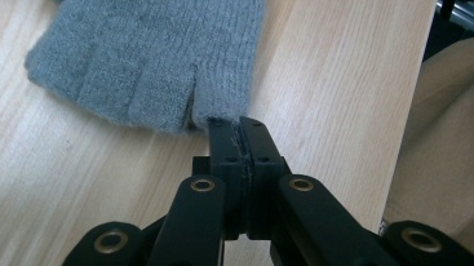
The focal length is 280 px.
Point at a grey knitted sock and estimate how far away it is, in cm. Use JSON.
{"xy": [142, 54], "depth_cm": 10.8}
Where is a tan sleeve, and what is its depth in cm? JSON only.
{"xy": [438, 195], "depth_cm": 15.5}
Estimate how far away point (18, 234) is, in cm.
11.4
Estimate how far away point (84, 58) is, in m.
0.10
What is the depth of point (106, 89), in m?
0.10
